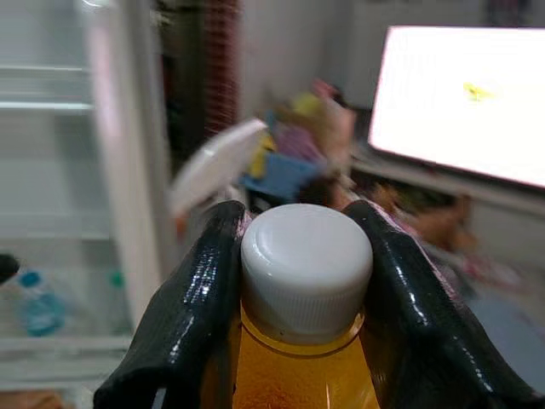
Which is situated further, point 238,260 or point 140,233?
point 140,233

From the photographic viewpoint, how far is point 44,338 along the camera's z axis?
0.66m

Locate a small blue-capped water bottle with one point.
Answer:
[39, 302]

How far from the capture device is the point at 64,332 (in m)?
0.67

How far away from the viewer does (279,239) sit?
0.243 feet

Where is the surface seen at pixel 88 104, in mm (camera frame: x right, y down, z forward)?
(-243, -128, 460)

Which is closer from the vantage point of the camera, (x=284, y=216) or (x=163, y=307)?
(x=163, y=307)

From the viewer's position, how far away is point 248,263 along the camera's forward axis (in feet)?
0.23

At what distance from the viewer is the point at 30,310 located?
652 millimetres

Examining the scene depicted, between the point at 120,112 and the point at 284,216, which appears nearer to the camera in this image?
the point at 284,216

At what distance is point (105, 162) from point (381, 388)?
0.51 m

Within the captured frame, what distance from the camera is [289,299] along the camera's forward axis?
0.07 metres

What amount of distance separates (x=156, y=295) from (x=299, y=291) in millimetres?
27

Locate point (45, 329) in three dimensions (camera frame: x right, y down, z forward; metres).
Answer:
(-0.430, 0.245, 0.661)

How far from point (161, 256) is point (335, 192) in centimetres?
78.3

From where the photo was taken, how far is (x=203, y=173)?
0.66 meters

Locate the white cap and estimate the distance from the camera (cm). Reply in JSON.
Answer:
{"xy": [307, 266], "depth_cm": 6.8}

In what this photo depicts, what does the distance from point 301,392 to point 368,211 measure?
4.7 centimetres

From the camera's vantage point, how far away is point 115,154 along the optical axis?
0.49m
